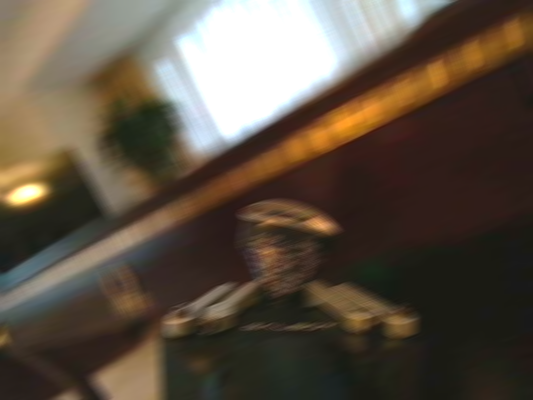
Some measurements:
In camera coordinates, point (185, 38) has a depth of 2.81 metres.
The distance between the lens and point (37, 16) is 2.20 metres.
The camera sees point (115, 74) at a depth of 3.04 metres.
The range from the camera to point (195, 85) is 2.91 metres.
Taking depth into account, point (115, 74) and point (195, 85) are 0.81 metres apart.
